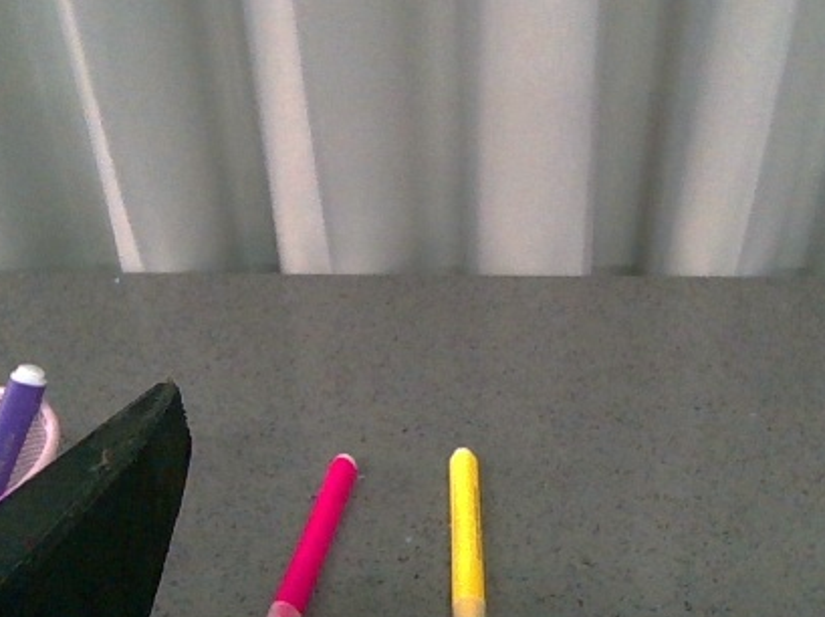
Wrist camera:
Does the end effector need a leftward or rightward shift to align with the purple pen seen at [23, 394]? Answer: For the purple pen seen at [23, 394], it's left.
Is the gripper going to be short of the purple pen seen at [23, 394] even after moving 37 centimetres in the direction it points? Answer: No.
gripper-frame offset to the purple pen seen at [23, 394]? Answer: The gripper should go 17.5 centimetres left, 14.8 centimetres down and 16.9 centimetres forward.
